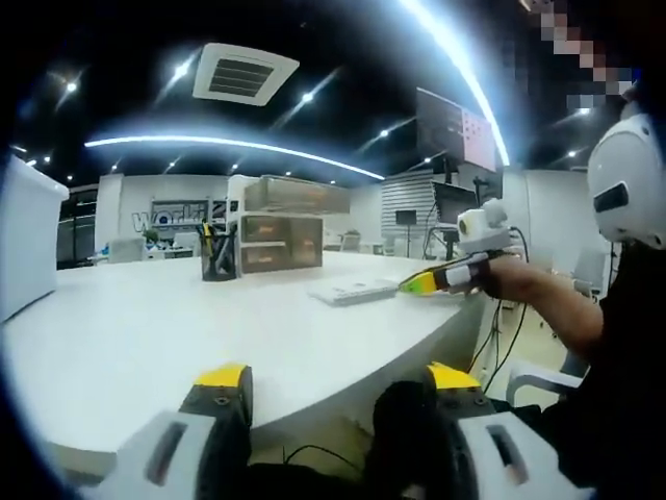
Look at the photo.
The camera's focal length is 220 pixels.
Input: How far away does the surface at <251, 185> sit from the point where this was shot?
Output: about 41.6 cm
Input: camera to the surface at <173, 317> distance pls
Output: about 20.2 cm
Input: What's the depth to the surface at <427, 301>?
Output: about 29.3 cm
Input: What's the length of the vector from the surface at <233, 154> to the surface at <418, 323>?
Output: about 495.0 cm
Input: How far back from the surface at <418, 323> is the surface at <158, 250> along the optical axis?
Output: about 186.7 cm
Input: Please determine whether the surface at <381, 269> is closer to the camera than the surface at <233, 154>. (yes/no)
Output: yes
